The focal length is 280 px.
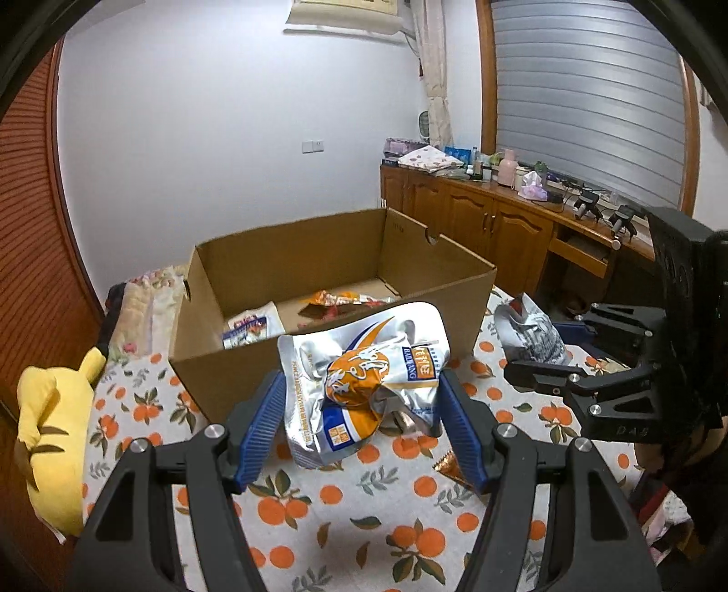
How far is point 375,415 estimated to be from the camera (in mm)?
106

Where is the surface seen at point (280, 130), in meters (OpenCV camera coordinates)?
(-0.572, -1.211, 1.649)

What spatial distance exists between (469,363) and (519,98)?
6.266 ft

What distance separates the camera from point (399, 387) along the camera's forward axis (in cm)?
10.3

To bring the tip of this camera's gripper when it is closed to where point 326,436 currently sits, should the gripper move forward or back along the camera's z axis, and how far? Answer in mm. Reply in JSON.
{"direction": "back", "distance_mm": 30}

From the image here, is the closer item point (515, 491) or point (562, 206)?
point (515, 491)

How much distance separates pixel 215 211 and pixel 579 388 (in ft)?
6.887

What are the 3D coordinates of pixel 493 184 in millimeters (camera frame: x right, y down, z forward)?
(818, -727, 1487)

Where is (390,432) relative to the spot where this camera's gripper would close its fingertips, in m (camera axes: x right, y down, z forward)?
(0.028, 0.090, 0.116)

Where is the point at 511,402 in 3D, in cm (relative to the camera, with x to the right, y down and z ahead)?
(16.5, 11.1, 26.3)

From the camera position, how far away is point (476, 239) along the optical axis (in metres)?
1.536

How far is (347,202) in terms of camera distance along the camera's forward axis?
2.223m

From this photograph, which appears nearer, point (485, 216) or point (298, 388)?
point (298, 388)

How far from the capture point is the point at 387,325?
123 mm

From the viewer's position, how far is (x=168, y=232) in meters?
1.599

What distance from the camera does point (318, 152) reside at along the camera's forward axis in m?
1.874

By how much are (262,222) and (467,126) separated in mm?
1703

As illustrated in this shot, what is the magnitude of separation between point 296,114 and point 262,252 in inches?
71.34

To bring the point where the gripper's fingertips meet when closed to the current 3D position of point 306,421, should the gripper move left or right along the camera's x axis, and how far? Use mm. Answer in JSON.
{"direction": "left", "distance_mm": 22}

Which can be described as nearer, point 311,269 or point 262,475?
point 262,475

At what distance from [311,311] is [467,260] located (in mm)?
231

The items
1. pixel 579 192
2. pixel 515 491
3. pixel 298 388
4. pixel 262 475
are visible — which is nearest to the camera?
pixel 515 491

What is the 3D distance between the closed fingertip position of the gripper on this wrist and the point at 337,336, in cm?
2.2

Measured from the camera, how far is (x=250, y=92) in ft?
4.541

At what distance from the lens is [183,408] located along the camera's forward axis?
255 mm

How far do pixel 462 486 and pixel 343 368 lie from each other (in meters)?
0.184

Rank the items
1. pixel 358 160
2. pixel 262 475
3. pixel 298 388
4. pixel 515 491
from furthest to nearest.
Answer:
pixel 358 160, pixel 262 475, pixel 298 388, pixel 515 491
